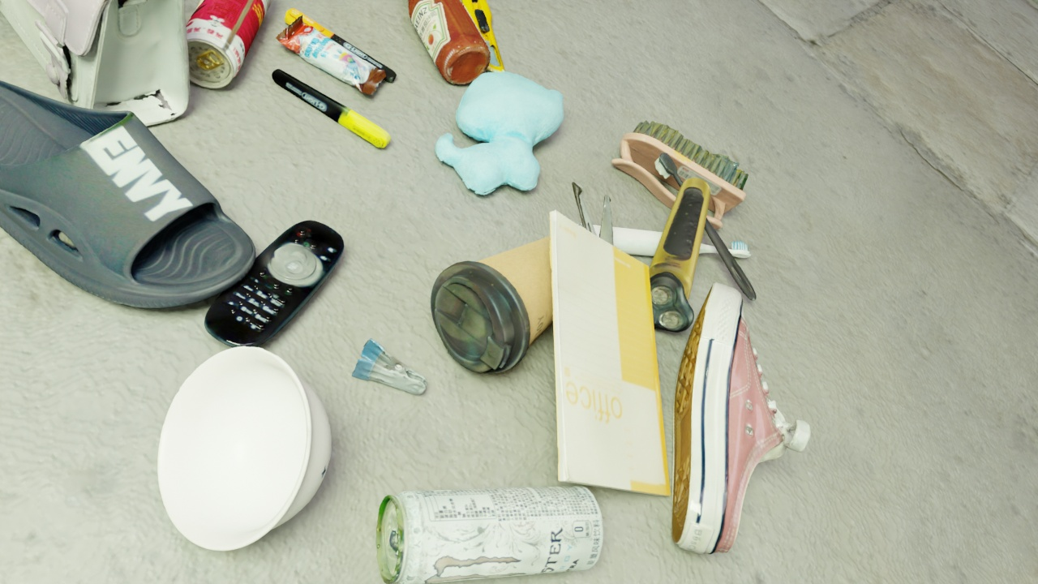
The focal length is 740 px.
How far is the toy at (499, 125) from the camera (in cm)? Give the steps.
Edges: (524, 76), (475, 193)
Physical size across the view ≈ 12.9 cm
Size in pixels = sqrt((524 - 475)^2 + (193 - 76)^2) = 127 px
Distance = focal length * physical size / size in pixels = 740 * 12.9 / 127 = 75.2 cm
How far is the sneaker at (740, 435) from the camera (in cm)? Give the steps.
Edges: (719, 282), (712, 553)
Physical size across the view ≈ 22.6 cm
Size in pixels = sqrt((719 - 712)^2 + (553 - 282)^2) = 271 px
Distance = focal length * physical size / size in pixels = 740 * 22.6 / 271 = 61.7 cm
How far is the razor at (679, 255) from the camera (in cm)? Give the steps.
Edges: (690, 178), (669, 331)
Physical size across the view ≈ 15.0 cm
Size in pixels = sqrt((690 - 669)^2 + (331 - 178)^2) = 154 px
Distance = focal length * physical size / size in pixels = 740 * 15.0 / 154 = 72.1 cm
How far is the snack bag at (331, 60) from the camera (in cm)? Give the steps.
Edges: (285, 27), (378, 87)
Physical size across the view ≈ 10.8 cm
Size in pixels = sqrt((378 - 285)^2 + (87 - 27)^2) = 111 px
Distance = focal length * physical size / size in pixels = 740 * 10.8 / 111 = 72.0 cm
